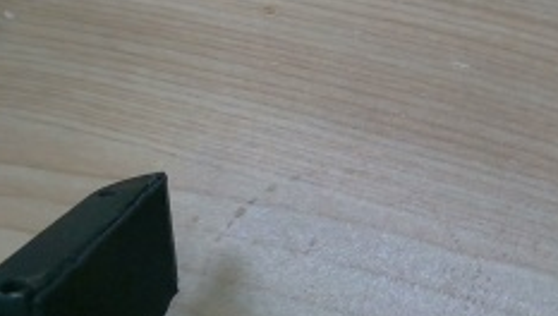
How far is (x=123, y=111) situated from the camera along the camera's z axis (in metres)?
0.134

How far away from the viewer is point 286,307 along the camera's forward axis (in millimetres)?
104

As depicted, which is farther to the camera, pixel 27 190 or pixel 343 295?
pixel 27 190

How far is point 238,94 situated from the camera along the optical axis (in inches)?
5.05

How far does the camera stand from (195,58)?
0.446ft

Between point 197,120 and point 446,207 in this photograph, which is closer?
point 446,207

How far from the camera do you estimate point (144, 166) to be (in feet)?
0.412

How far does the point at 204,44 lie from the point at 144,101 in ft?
0.068

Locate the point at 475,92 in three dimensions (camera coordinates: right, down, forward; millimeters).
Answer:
(45, -15, 114)

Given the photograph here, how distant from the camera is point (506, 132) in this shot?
108 millimetres

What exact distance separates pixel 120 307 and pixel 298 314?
0.038 metres

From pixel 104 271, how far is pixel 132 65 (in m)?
0.078

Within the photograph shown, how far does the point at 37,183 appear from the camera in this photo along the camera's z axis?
13.0 centimetres

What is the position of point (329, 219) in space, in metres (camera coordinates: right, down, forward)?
(0.011, 0.013, 0.110)

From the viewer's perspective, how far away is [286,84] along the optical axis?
0.415 feet

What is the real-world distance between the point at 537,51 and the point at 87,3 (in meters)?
0.120

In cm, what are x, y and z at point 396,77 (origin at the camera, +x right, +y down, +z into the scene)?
(2.8, -1.9, 12.0)

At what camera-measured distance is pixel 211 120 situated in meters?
0.127

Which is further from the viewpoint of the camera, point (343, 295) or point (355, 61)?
point (355, 61)

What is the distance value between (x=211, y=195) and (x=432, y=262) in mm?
50

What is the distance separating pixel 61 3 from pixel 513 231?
133 millimetres
